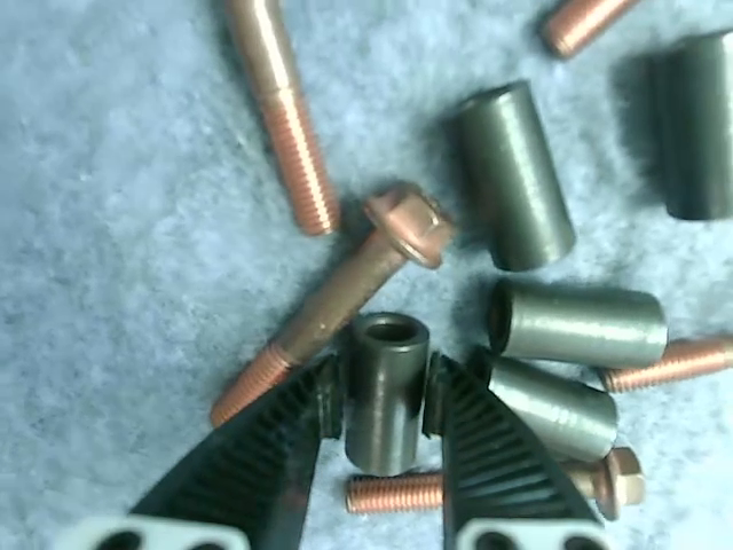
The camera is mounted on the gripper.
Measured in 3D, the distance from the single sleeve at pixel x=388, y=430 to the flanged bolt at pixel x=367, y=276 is 35 mm.
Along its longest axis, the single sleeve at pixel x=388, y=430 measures 38 mm.
